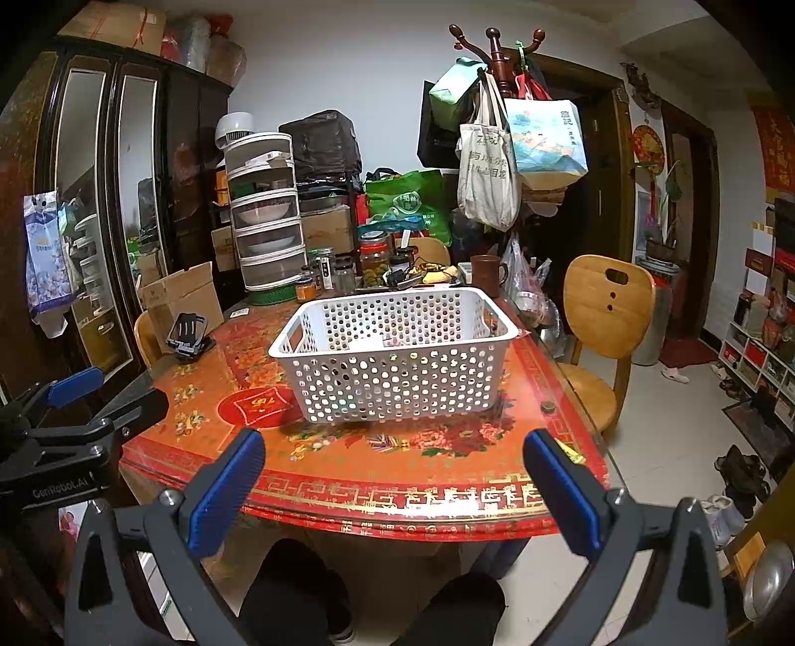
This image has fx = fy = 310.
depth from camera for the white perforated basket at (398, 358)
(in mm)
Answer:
347 millimetres
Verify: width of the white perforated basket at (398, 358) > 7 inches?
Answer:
Yes
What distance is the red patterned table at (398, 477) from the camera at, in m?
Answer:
0.326 metres
